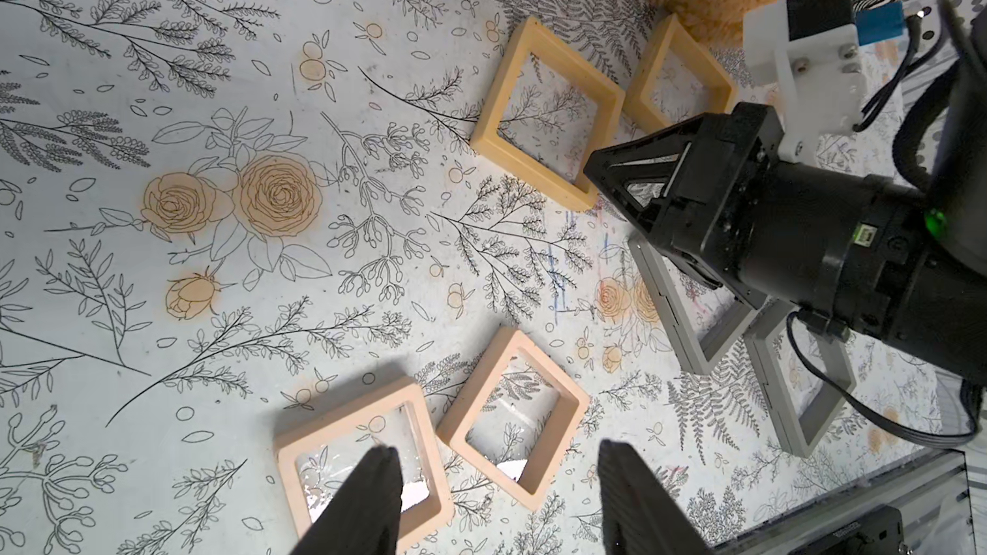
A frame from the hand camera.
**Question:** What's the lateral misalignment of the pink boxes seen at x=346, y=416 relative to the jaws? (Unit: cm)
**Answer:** 6.9 cm left

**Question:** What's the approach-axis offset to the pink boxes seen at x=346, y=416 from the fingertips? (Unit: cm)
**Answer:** about 8.4 cm

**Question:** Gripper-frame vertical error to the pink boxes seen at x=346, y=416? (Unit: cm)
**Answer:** 8.8 cm down

